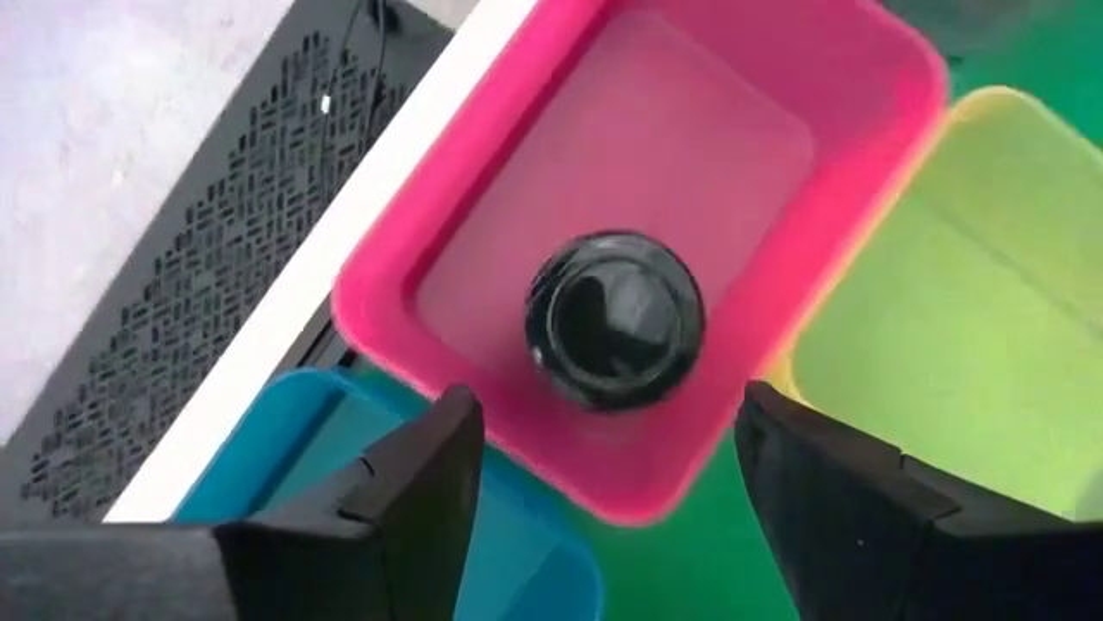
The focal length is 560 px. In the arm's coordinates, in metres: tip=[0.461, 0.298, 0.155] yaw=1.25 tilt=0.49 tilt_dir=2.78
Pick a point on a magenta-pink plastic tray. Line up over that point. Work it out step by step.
Magenta-pink plastic tray: at (452, 278)
Where the gripper would land: (596, 409)
Error right in the image ≈ -0.053 m
Error up in the image ≈ 0.052 m
Image right, in the arm's axes = (cos(yaw), sin(yaw)) = (cos(1.25), sin(1.25)) = (0.315, 0.949)
Image up, in the arm's axes = (-sin(yaw), cos(yaw)) = (-0.949, 0.315)
Move = error right × image right + error up × image up = -0.053 × (0.315, 0.949) + 0.052 × (-0.949, 0.315) = (-0.066, -0.034) m
New position = tip + move = (0.461, 0.298) + (-0.066, -0.034) = (0.395, 0.264) m
Distance to move = √((-0.066)² + (-0.034)²) = 0.074 m
Lined up already (within 0.02 m)? 0.074 ≥ 0.02, so no
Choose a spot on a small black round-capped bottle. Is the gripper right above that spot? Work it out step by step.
Small black round-capped bottle: at (616, 323)
Where the gripper would land: (596, 409)
Error right in the image ≈ 0.004 m
Error up in the image ≈ 0.020 m
Image right, in the arm's axes = (cos(yaw), sin(yaw)) = (cos(1.25), sin(1.25)) = (0.315, 0.949)
Image up, in the arm's axes = (-sin(yaw), cos(yaw)) = (-0.949, 0.315)
Move = error right × image right + error up × image up = 0.004 × (0.315, 0.949) + 0.020 × (-0.949, 0.315) = (-0.018, 0.010) m
New position = tip + move = (0.461, 0.298) + (-0.018, 0.010) = (0.443, 0.308) m
Distance to move = √((-0.018)² + 0.010²) = 0.021 m
Lined up (within 0.02 m)? 0.021 ≥ 0.02, so no
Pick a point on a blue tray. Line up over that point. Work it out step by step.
Blue tray: at (285, 452)
Where the gripper would land: (596, 409)
Error right in the image ≈ -0.118 m
Error up in the image ≈ -0.019 m
Image right, in the arm's axes = (cos(yaw), sin(yaw)) = (cos(1.25), sin(1.25)) = (0.315, 0.949)
Image up, in the arm's axes = (-sin(yaw), cos(yaw)) = (-0.949, 0.315)
Move = error right × image right + error up × image up = -0.118 × (0.315, 0.949) + (-0.019) × (-0.949, 0.315) = (-0.019, -0.118) m
New position = tip + move = (0.461, 0.298) + (-0.019, -0.118) = (0.442, 0.180) m
Distance to move = √((-0.019)² + (-0.118)²) = 0.120 m
Lined up already (within 0.02 m)? 0.120 ≥ 0.02, so no
